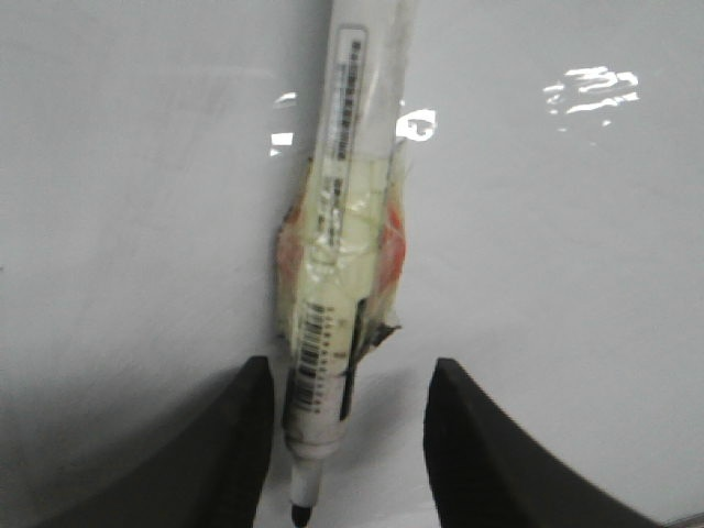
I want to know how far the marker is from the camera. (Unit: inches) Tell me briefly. Estimated at 4.0 in.
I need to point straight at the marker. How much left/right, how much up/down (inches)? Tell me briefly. 0.1 in to the left and 1.4 in up should do it.
